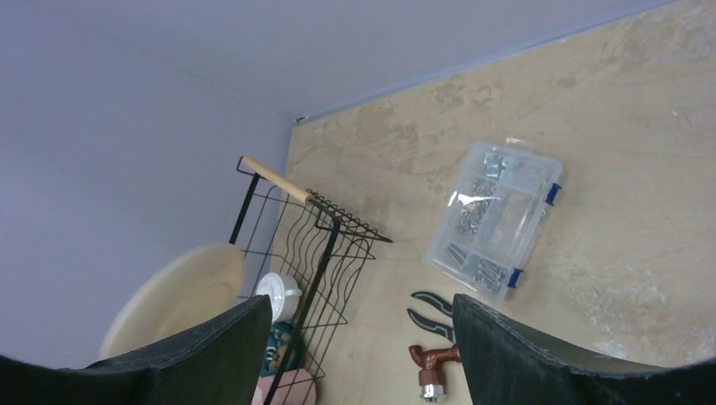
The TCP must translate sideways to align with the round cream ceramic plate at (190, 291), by 145 mm to the left.
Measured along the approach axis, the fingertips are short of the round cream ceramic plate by 101 mm.
